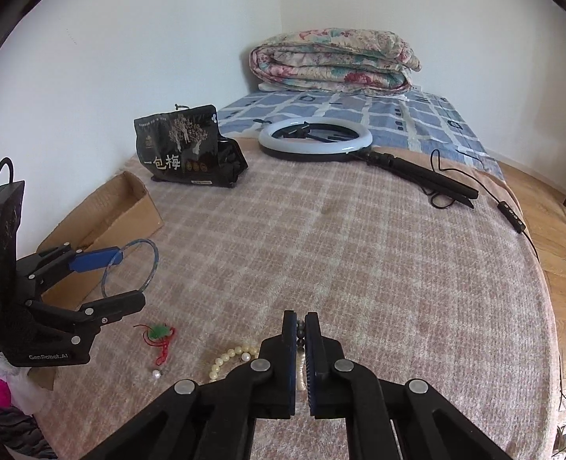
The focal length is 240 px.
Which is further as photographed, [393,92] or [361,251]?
[393,92]

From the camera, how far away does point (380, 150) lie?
0.45 metres

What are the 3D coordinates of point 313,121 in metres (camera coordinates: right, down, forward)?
(0.077, -0.288, 0.589)

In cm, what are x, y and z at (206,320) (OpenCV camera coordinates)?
(-8.2, 9.3, 23.2)

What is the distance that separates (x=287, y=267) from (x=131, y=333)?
0.674 ft

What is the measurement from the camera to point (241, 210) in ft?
1.17

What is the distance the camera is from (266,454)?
13.3 centimetres

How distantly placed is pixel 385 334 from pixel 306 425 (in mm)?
112

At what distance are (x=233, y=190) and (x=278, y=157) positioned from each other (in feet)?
0.41

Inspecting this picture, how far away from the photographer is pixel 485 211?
307 mm

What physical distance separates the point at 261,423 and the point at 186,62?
39.12 inches

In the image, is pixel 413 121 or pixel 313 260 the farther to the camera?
pixel 413 121

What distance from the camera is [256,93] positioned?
1.08 m

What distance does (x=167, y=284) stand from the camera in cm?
27.2

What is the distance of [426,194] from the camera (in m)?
0.35

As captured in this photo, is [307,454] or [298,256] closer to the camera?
[307,454]

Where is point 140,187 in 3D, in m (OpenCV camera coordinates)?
(-0.246, -0.078, 0.363)

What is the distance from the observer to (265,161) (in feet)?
1.51

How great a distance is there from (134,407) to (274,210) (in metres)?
0.31

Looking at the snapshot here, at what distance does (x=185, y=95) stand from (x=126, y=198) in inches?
20.87

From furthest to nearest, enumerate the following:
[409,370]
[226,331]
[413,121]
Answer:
[413,121] > [226,331] > [409,370]

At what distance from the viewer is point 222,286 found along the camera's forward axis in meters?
0.26

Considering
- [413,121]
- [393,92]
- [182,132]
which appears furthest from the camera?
[393,92]
